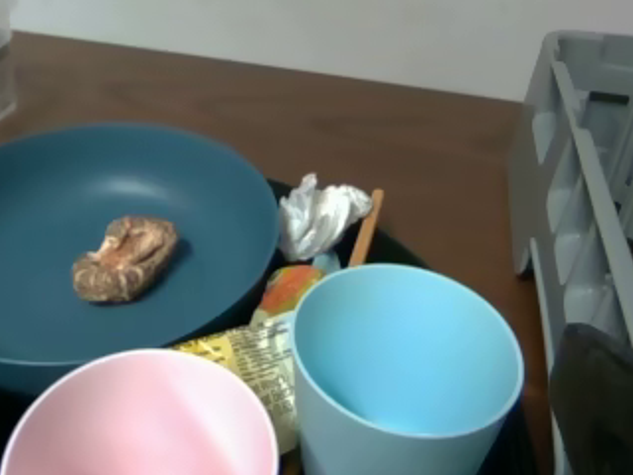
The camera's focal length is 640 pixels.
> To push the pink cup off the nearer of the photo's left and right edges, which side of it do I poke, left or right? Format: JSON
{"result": "right"}
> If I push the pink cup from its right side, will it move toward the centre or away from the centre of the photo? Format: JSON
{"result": "away from the centre"}
